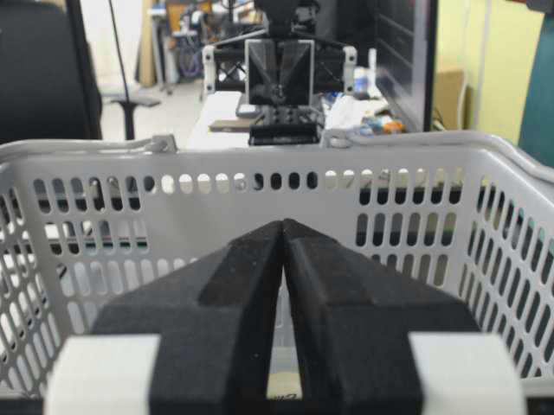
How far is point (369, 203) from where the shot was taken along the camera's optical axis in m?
0.431

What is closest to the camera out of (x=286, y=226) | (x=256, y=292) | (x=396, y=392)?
(x=396, y=392)

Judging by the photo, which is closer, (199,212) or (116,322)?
(116,322)

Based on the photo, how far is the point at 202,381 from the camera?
7.4 cm

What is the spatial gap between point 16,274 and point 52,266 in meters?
0.036

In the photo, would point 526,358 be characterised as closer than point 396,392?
No

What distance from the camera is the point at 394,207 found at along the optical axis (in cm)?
43.0

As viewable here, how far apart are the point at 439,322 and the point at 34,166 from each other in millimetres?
394

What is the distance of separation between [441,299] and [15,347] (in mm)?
362

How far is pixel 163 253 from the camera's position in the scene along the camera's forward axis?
441 millimetres

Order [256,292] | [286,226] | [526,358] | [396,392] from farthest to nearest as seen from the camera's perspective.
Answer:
[526,358]
[286,226]
[256,292]
[396,392]

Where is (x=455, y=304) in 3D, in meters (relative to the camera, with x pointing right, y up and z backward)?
(0.028, -0.014, -0.085)

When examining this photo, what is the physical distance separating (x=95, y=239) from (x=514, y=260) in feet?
0.999

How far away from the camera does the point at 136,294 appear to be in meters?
0.092

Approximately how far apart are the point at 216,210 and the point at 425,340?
1.168 ft

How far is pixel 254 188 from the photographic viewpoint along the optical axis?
0.424 metres

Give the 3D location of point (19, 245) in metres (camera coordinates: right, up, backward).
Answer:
(-0.188, -0.022, -0.417)

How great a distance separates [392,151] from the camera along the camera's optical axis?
413 mm

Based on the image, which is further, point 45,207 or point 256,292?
point 45,207

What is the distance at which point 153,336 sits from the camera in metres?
0.080

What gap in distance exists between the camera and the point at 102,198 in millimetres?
427

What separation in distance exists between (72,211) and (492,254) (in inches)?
12.25

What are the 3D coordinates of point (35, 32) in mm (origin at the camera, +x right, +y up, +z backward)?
(-508, 391, -1197)
